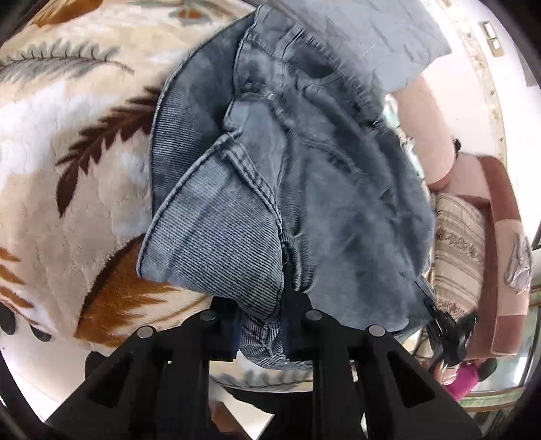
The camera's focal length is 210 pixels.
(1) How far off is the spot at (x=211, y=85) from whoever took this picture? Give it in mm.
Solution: approximately 128 millimeters
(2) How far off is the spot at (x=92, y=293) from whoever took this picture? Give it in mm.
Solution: approximately 89 millimeters
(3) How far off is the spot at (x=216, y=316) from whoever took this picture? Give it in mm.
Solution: approximately 76 millimeters
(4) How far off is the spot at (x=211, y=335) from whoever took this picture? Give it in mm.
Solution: approximately 68 millimeters
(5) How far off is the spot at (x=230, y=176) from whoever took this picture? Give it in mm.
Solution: approximately 94 millimeters
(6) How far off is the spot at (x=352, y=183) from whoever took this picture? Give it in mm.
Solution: approximately 197 millimeters
